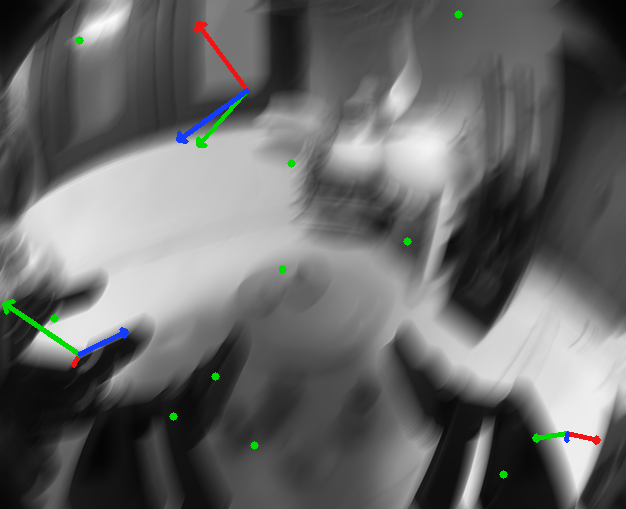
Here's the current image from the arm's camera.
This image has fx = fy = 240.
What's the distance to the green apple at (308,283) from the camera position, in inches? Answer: I'd estimate 13.0 in.
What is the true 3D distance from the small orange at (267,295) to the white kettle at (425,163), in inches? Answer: approx 11.0 in
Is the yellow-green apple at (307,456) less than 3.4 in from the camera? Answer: Nope.
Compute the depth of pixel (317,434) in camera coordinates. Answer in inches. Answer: Its depth is about 6.6 in.
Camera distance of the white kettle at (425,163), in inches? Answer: Close to 10.8 in.
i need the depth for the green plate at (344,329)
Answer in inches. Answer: I'd estimate 12.0 in.
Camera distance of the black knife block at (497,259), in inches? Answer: Its depth is about 9.2 in.
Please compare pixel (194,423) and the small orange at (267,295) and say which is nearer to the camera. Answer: Pixel (194,423), by the look of it.
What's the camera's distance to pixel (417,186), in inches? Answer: 11.7 in.
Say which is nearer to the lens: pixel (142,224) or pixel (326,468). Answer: Pixel (326,468), by the look of it.
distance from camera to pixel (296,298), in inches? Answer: The depth is 13.8 in.
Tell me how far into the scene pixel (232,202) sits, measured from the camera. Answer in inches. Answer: It's about 21.5 in away.
